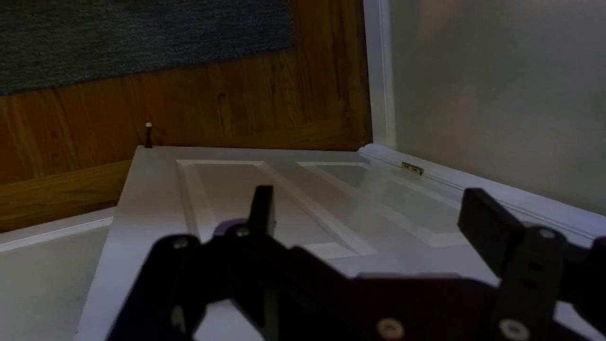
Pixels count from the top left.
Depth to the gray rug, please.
950 millimeters
